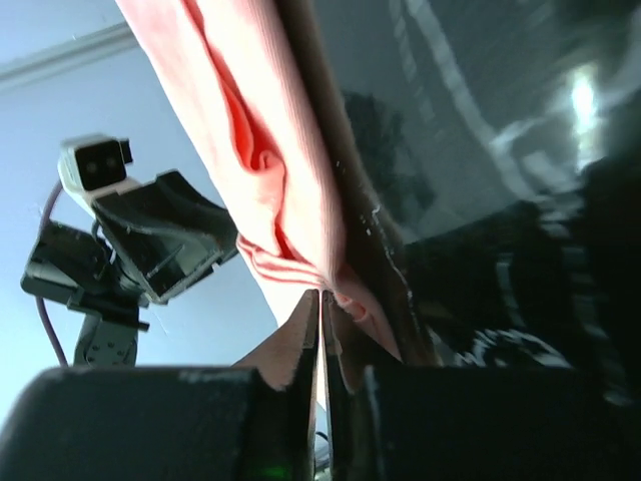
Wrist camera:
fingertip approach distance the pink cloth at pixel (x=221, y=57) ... 5.1 cm
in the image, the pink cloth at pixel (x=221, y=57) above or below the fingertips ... above
